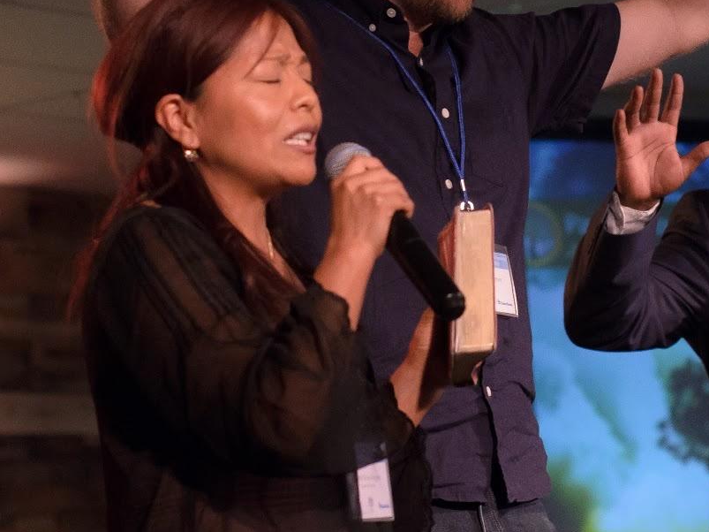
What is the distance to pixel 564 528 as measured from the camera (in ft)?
21.7

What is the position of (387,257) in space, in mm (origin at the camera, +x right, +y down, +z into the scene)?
(34, -9, 2206)

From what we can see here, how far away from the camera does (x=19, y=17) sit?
622 cm

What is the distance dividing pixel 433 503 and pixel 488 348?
293 mm

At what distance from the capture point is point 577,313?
279cm

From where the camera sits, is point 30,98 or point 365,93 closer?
point 365,93

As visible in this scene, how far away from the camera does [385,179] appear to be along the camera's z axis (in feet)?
5.65

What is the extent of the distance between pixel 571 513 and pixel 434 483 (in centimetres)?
455

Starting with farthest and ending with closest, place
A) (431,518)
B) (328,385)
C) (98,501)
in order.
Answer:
(98,501)
(431,518)
(328,385)

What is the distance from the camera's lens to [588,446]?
21.8ft

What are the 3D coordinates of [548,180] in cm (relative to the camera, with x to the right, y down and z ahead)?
(63, -28, 677)

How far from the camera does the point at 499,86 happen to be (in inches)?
93.6

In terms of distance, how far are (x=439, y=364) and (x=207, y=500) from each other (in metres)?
0.31

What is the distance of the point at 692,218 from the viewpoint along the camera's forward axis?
10.6 feet

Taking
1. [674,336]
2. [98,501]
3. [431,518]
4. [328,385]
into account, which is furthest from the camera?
[98,501]

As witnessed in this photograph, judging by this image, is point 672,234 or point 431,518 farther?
point 672,234

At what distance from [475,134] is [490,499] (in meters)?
0.41

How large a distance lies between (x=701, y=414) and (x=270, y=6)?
16.7ft

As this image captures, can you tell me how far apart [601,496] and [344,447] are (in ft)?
16.6

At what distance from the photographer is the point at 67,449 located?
923 cm

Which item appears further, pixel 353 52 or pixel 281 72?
pixel 353 52

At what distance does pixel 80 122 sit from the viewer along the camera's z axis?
7642 mm

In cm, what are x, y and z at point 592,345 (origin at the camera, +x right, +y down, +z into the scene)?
(33, 11, 292)
